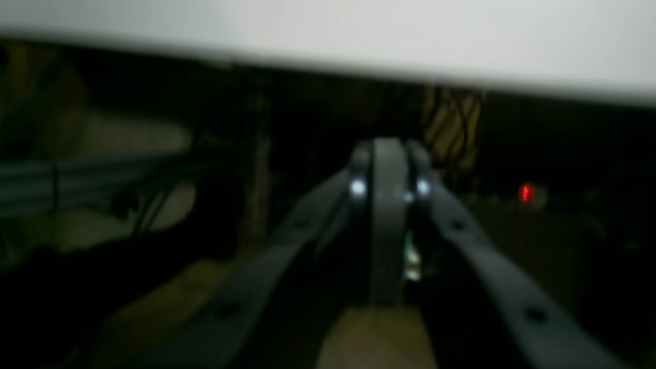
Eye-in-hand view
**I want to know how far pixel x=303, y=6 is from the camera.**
16.5 cm

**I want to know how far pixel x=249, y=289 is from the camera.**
6.9 cm

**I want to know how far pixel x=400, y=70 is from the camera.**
15.2 cm

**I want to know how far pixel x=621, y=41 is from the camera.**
11.8 cm

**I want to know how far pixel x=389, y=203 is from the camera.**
9.8 cm

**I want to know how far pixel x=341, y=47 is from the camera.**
16.0 cm

